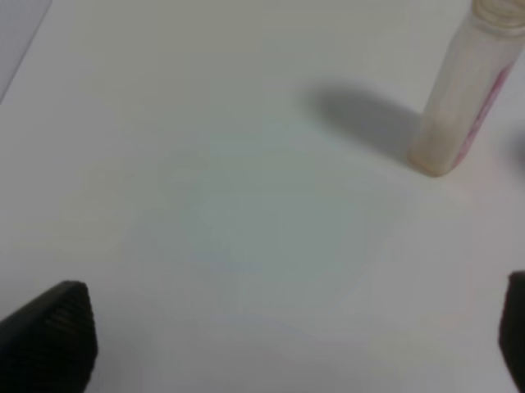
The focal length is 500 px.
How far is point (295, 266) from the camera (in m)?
0.342
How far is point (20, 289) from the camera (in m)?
0.325
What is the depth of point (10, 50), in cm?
46.0
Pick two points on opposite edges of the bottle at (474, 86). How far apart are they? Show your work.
Actual size ≈ 4.1 cm
Edge pixels: (441, 68), (495, 97)
Size in pixels = √((495 − 441)² + (97 − 68)²) = 61 px
